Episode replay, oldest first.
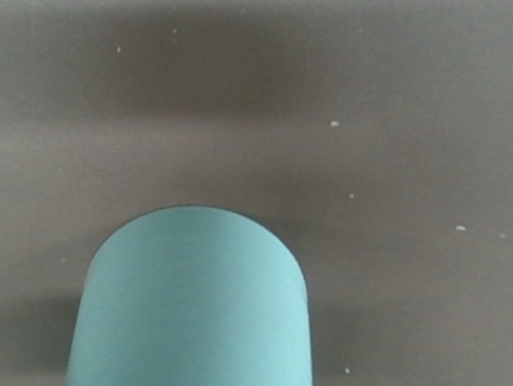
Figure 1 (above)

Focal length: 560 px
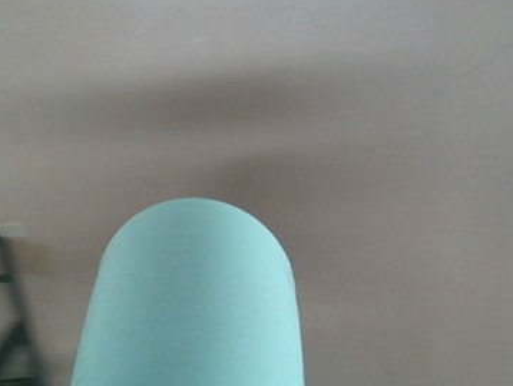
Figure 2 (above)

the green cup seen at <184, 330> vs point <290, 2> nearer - The green cup seen at <184, 330>
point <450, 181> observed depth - 36.0cm
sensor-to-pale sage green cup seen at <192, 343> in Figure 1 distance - 12.5cm
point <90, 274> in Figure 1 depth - 17.1cm
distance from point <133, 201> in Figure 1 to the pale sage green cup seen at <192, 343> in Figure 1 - 6.1cm
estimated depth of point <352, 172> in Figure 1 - 17.2cm
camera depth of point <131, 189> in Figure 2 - 35.4cm
